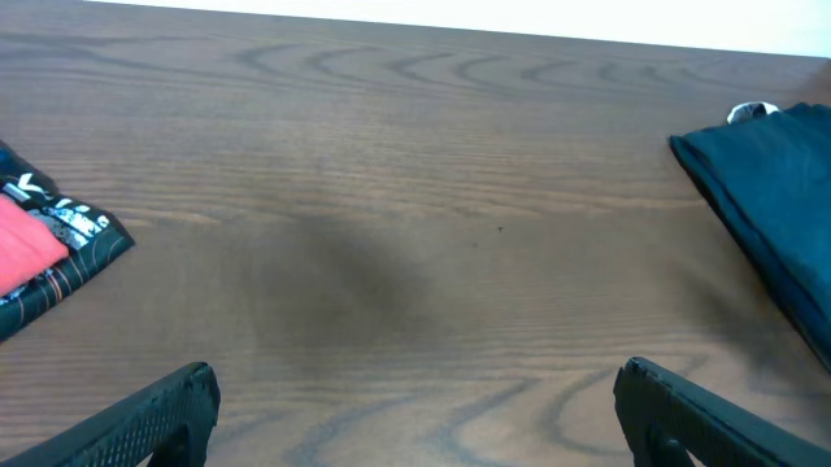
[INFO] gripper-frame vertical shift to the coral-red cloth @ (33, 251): down: 8 cm
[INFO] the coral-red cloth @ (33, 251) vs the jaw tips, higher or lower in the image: higher
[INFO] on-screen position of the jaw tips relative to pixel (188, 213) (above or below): below
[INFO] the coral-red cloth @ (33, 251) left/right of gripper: left
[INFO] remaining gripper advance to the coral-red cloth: 20 cm
